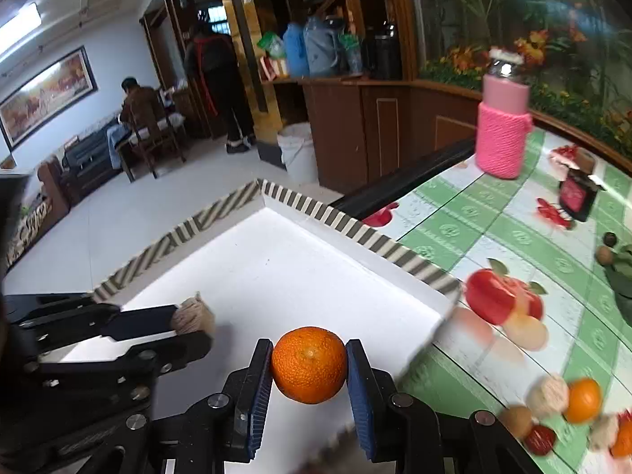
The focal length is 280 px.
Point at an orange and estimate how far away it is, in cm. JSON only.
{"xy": [307, 357], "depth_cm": 10.2}
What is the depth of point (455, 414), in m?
0.142
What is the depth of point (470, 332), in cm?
17.7
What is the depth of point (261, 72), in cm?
148.1
